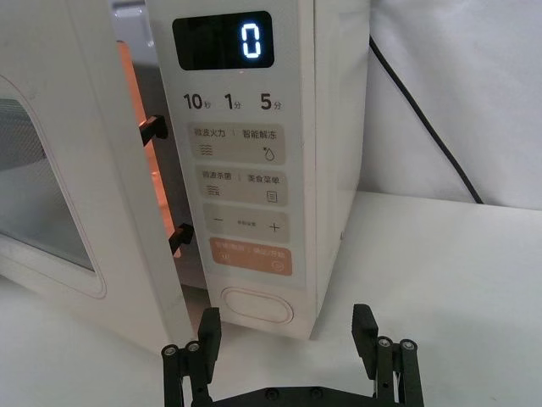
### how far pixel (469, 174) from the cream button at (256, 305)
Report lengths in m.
0.342 metres.

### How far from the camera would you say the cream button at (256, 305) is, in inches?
9.8 inches.

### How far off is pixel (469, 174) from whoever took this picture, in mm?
428 millimetres.

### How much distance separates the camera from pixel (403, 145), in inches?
17.6 inches.

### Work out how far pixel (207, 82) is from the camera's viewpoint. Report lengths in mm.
175 millimetres.

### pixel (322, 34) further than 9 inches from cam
No.

